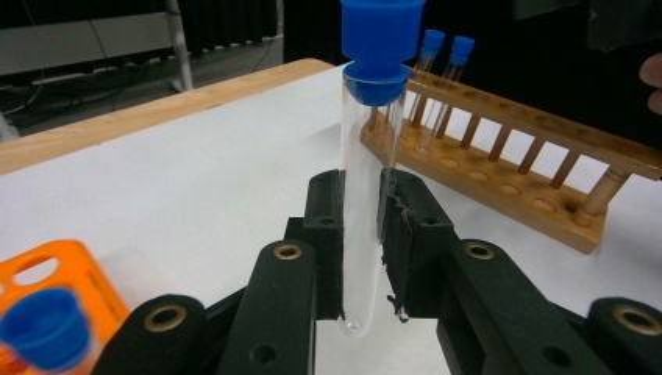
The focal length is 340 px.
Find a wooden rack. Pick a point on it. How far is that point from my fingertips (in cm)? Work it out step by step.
Where the fingertips would meet: pixel (362, 207), depth ≈ 11.2 cm
Wooden rack: pixel (561, 211), depth ≈ 29.2 cm
Forward = object depth − fingertip depth = 29.2 − 11.2 = 18.0 cm
Right of the fingertips ≈ 19.1 cm
Down from the fingertips ≈ 1.4 cm
Total distance = √(forward² + right² + down²) = √(18.0² + 19.1² + 1.4²) = 26.3 cm
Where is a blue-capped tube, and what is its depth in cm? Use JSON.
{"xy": [380, 21], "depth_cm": 5.4}
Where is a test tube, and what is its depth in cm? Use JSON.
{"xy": [462, 42], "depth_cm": 27.8}
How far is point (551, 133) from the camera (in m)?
0.254
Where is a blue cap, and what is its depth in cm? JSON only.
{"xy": [44, 330], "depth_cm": 8.2}
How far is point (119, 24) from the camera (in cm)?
139.7
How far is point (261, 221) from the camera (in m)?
0.271
